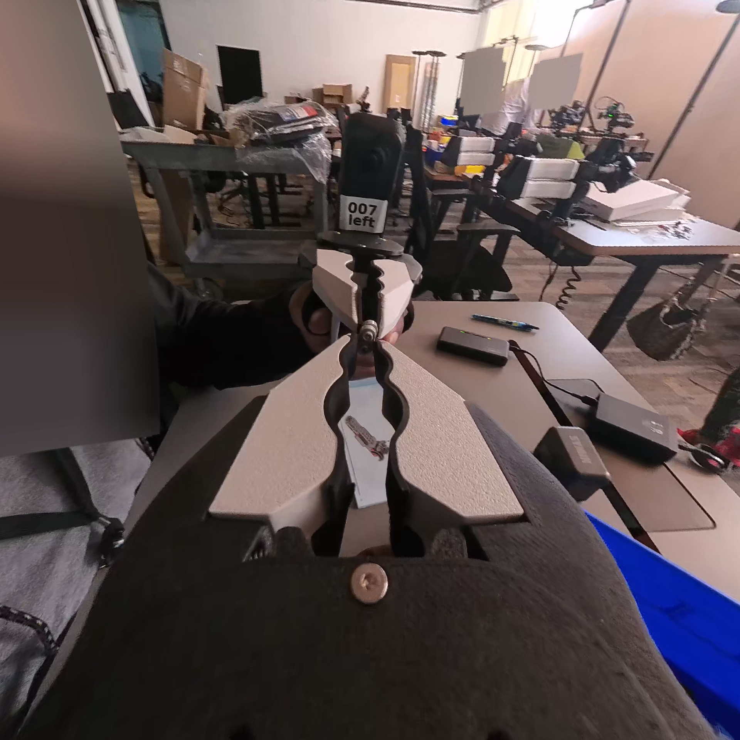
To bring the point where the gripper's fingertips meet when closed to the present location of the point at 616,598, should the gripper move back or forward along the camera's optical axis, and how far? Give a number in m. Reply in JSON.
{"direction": "back", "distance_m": 0.100}

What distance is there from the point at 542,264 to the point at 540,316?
280.7 cm

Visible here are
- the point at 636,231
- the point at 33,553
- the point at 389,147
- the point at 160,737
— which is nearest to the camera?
the point at 160,737

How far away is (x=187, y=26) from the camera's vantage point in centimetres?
472.8

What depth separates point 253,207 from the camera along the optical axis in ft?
8.001

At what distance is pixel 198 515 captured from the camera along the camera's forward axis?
0.064 meters

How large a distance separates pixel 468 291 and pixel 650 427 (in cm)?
126.2

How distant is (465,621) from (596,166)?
147.7 centimetres

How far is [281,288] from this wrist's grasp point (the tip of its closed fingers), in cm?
234.9

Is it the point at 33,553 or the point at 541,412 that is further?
the point at 541,412

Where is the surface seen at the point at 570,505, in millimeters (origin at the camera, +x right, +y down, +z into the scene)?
(44, 29, 68)

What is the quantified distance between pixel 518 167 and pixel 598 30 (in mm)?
4204

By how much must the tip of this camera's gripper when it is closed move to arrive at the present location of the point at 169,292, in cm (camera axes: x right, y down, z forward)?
(-25.3, -8.3, 24.1)

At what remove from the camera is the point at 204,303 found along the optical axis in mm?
436

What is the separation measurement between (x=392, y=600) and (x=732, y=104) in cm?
511.9

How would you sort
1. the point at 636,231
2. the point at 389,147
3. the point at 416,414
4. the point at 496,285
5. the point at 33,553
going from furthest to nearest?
the point at 496,285
the point at 636,231
the point at 33,553
the point at 389,147
the point at 416,414

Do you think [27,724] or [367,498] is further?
[367,498]

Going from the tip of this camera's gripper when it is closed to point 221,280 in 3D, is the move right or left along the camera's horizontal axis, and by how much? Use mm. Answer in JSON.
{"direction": "left", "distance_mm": 1145}

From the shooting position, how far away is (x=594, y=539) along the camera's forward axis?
0.202 feet

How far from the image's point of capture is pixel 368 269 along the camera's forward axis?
0.807 ft

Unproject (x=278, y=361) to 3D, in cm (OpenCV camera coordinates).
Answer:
(-11.8, -1.1, 39.8)

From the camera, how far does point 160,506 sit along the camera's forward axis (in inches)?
2.56

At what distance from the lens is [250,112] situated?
141.7cm

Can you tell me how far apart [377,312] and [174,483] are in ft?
0.387

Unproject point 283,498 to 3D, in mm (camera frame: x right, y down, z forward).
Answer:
(-19, 28, 67)

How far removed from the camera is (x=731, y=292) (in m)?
2.822

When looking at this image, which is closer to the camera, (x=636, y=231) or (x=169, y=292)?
(x=169, y=292)
